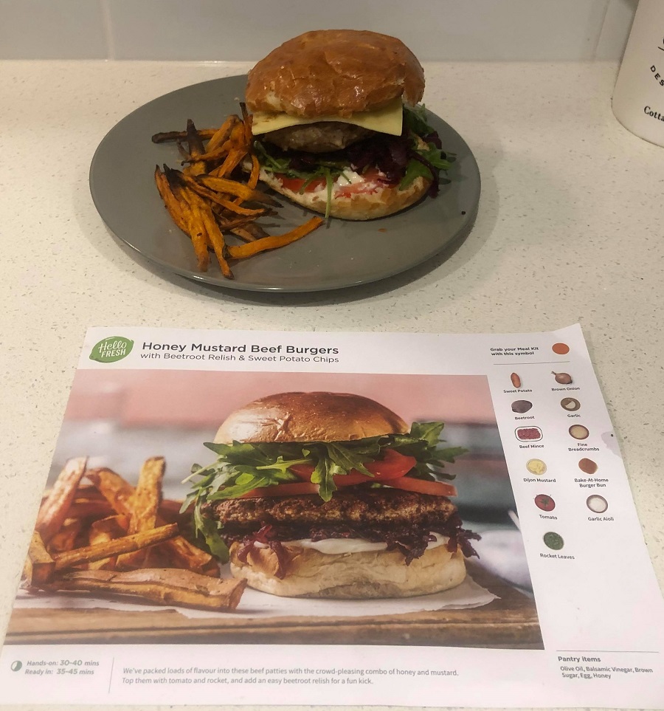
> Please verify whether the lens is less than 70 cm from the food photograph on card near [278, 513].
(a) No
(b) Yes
b
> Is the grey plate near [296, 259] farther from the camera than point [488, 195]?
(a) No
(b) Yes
a
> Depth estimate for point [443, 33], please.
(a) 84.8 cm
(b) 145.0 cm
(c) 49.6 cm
a
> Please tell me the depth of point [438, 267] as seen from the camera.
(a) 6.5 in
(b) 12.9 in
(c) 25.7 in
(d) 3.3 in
c
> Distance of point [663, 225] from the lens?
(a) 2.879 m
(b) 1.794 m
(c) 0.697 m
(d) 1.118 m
c
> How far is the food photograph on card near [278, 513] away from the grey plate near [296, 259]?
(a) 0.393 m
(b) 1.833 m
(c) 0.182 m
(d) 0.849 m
c
